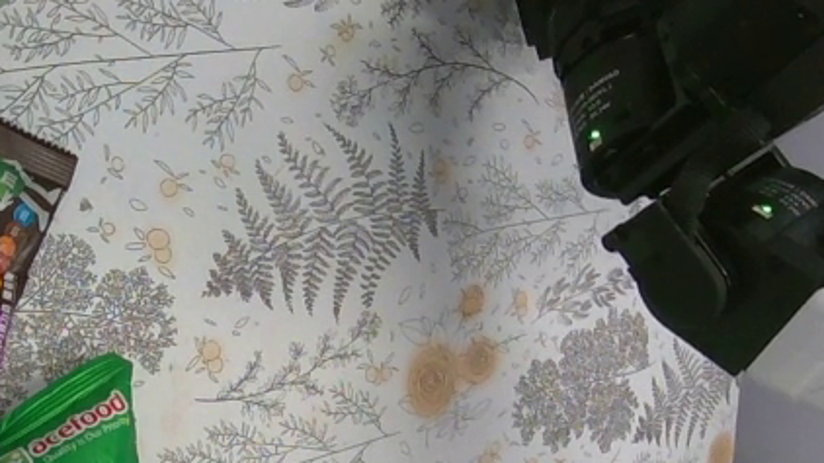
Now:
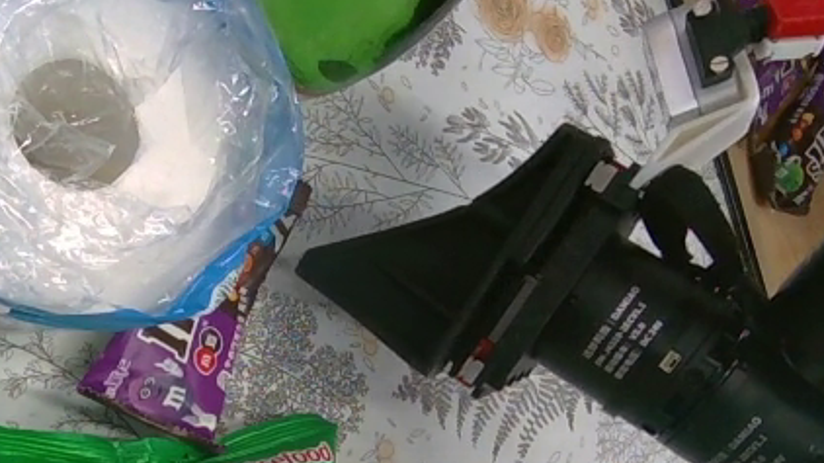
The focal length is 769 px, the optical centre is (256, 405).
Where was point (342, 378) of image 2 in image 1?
[140, 297]
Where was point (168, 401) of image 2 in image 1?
out of view
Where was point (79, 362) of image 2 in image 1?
out of view
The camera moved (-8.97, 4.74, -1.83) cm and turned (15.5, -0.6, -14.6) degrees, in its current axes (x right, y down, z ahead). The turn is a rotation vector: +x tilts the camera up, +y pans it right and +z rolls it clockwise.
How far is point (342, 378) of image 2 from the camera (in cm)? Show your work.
Match in image 1: (140, 297)
Lens distortion: small
Without the rotation = (140, 297) rotated by (-15.5, 0.6, 14.6) degrees = (153, 479)
Parallax in x = 153 - 342 = -189 px
Pixels from centre = 153 - 256 = -103 px
Depth = (focal length × move right - pixels from centre × move ahead) / parallax = (769 × (-8.97) - (-103) × (-1.83)) / (-189) = (-6897.93 - 188.49) / (-189) = -7086.42 / (-189) = 37.5 cm
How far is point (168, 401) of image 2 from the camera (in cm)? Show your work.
Match in image 1: out of view, so can't triangulate
Estimated depth ≈ 29.1 cm
